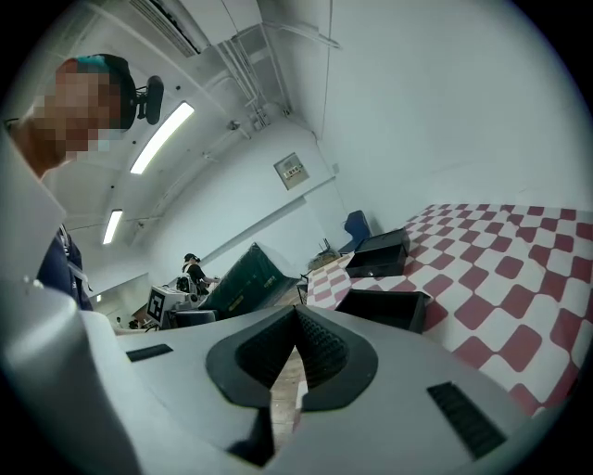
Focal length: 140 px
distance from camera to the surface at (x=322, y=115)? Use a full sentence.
The surface at (x=322, y=115) sits 141.3 centimeters from the camera.

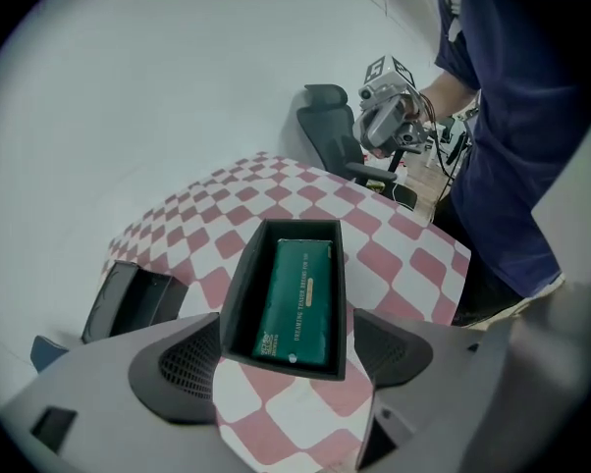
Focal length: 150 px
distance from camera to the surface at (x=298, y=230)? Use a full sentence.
The surface at (x=298, y=230) sits 23.5 centimeters from the camera.

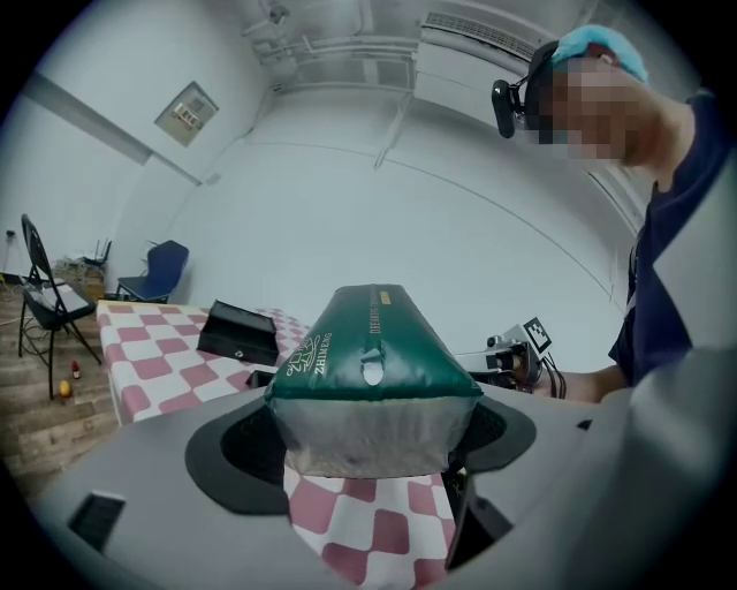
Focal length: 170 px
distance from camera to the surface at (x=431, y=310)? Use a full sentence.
The surface at (x=431, y=310) sits 101.8 centimeters from the camera.

